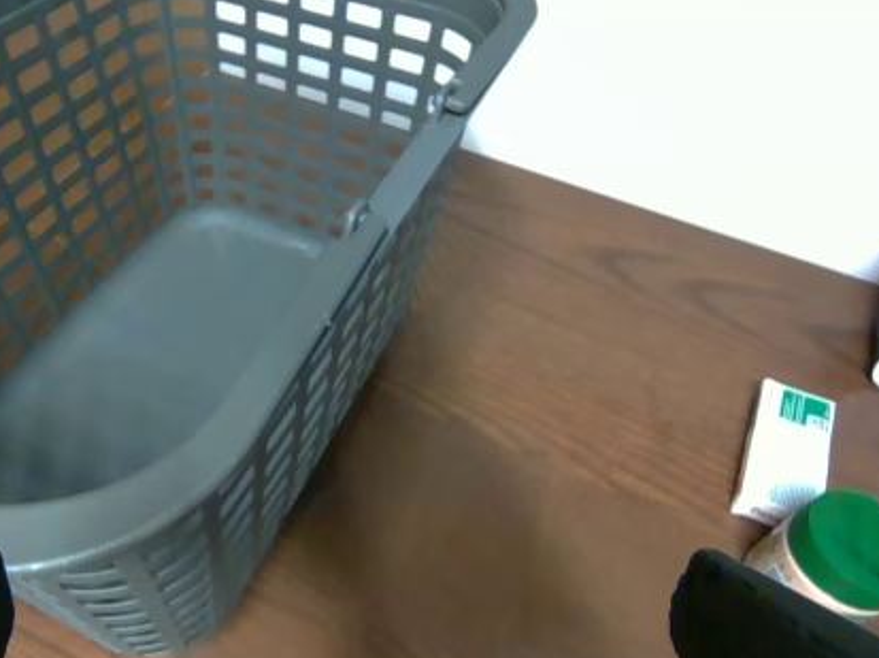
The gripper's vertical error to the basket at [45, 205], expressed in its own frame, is 0.052 metres down.
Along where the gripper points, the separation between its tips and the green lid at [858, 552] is 0.228 metres.
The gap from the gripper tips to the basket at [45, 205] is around 0.449 metres.
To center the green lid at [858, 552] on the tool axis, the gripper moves 0.297 metres to the right and 0.207 metres down.
